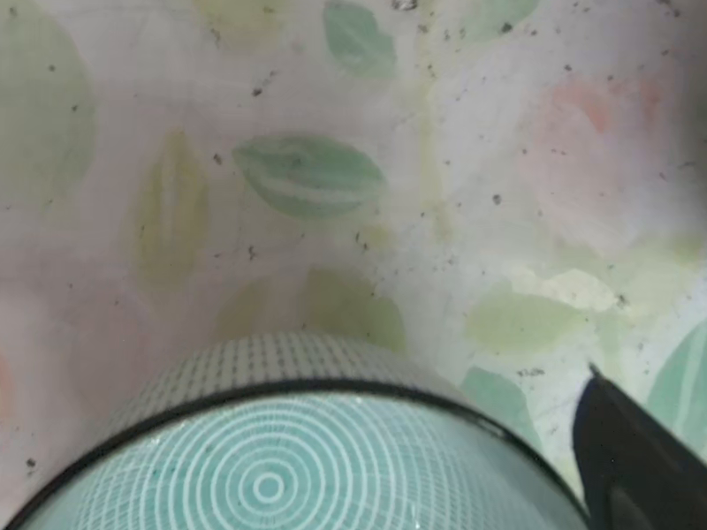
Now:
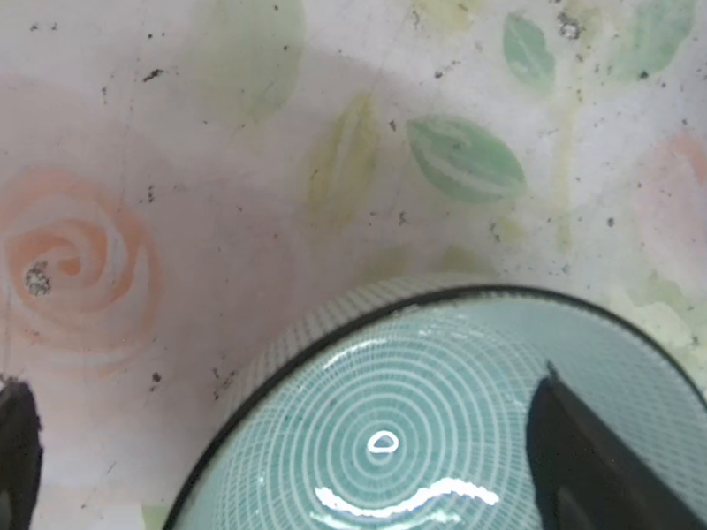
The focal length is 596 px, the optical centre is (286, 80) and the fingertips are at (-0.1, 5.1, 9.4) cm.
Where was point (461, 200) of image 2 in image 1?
[314, 217]
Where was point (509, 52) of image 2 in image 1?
[335, 45]
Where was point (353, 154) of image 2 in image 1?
[179, 199]
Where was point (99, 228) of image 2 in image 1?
out of view
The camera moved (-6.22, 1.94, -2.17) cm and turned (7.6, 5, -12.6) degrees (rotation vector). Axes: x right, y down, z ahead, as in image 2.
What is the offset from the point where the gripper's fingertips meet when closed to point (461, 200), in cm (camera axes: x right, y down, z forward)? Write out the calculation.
In image 1: (314, 217)
Lens distortion: small
Corrected for the turn = (314, 217) rotated by (-7.6, -5, 12.6) degrees = (222, 300)
Disparity in x = 222 - 461 = -239 px
Pixels from centre = 222 - 286 = -64 px
Depth = (focal length × move right - pixels from centre × move ahead) / disparity = (596 × (-6.22) - (-64) × (-2.17)) / (-239) = (-3707.12 - 138.88) / (-239) = -3846 / (-239) = 16.1 cm
Right of the camera ≈ 4.8 cm
Down from the camera ≈ 3.0 cm
From the fingertips = (right, down, depth) - fingertips = (4.8, 3.0, 16.1) - (-0.1, 5.1, 9.4) = (4.9, -2.1, 6.7) cm
Would closing now pinch that exact spot? no
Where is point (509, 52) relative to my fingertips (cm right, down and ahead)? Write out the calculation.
In image 1: (335, 45)
Lens distortion: small
Corrected for the turn = (335, 45) rotated by (-7.6, -5, 12.6) degrees = (281, 129)
Disparity in x = 281 - 509 = -228 px
Pixels from centre = 281 - 286 = -5 px
Depth = (focal length × move right - pixels from centre × move ahead) / disparity = (596 × (-6.22) - (-5) × (-2.17)) / (-228) = (-3707.12 - 10.85) / (-228) = -3717.97 / (-228) = 16.3 cm
Right of the camera = (x - centre x) × depth / focal length = (509 - 286) × 16.3 / 596 = 6.1 cm
Down from the camera = (y - centre y) × depth / focal length = (52 - 80) × 16.3 / 596 = -0.8 cm
From the fingertips = (right, down, depth) - fingertips = (6.1, -0.8, 16.3) - (-0.1, 5.1, 9.4) = (6.2, -5.9, 6.9) cm
Would closing now pinch that exact spot? no
